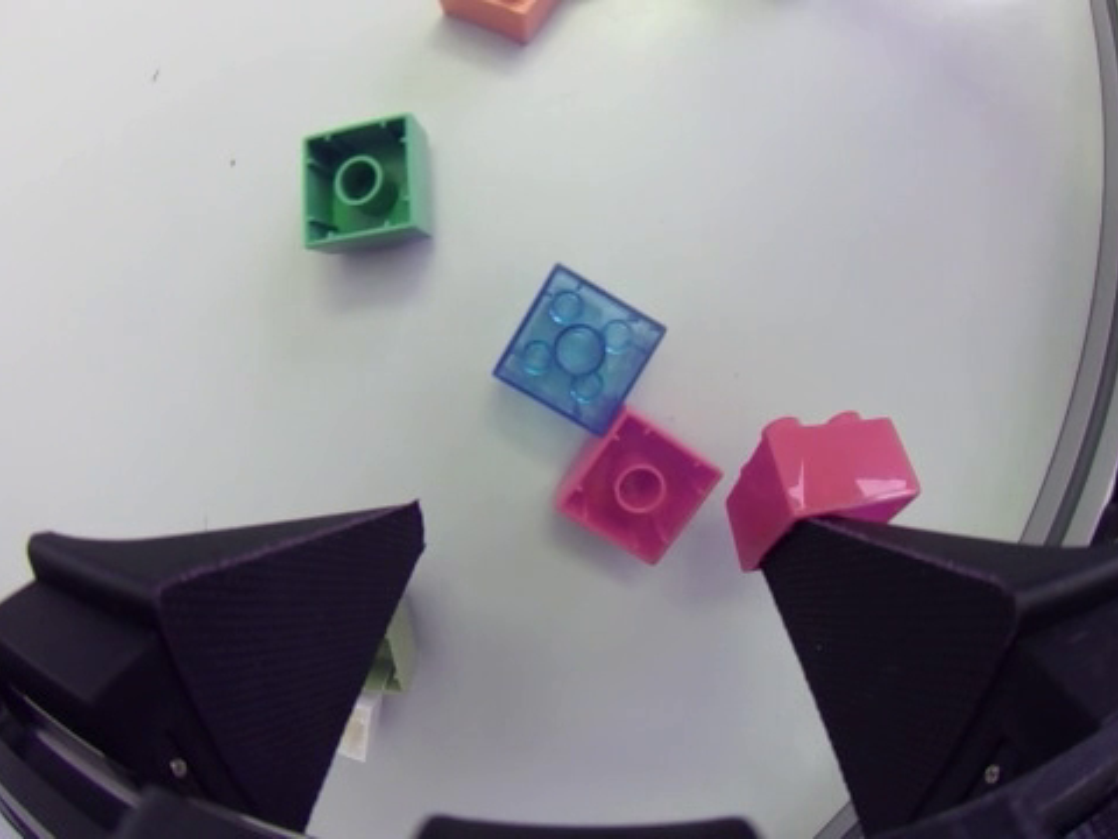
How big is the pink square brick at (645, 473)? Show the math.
Physical size ≈ 3.1 cm
Edge pixels: (603, 535), (670, 437)
Size in the image = √((670 − 603)² + (535 − 437)²) = 119 px
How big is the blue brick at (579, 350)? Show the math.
Physical size ≈ 3.1 cm
Edge pixels: (524, 318), (634, 383)
Size in the image = √((634 − 524)² + (383 − 318)²) = 128 px
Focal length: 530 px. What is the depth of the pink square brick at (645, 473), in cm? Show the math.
Distance = focal length × physical size / size in the image = 530 × 3.1 / 119 = 13.8 cm
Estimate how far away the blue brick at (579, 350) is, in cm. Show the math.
Distance = focal length × physical size / size in the image = 530 × 3.1 / 128 = 12.8 cm
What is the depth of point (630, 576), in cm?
15.7
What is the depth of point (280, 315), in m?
0.143
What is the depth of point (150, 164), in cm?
13.3
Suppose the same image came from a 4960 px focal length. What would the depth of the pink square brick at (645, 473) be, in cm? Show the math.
Distance = focal length × physical size / size in the image = 4960 × 3.1 / 119 = 129.2 cm
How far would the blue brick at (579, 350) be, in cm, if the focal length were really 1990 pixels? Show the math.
Distance = focal length × physical size / size in the image = 1990 × 3.1 / 128 = 48.2 cm
